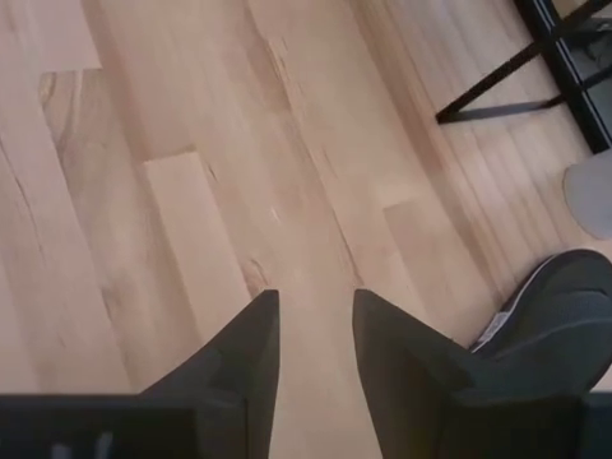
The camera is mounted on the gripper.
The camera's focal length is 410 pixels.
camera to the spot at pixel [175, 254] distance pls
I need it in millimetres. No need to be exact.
around 280 millimetres
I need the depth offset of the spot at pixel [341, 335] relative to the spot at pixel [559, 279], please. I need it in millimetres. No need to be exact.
around -87 millimetres
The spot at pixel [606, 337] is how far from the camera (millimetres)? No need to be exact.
around 360 millimetres
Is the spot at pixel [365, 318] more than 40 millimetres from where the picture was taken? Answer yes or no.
yes
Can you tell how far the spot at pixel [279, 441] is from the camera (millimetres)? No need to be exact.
around 274 millimetres
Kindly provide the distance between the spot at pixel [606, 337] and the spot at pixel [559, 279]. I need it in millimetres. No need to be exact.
around 62 millimetres
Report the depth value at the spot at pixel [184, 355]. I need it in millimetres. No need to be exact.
around 264 millimetres
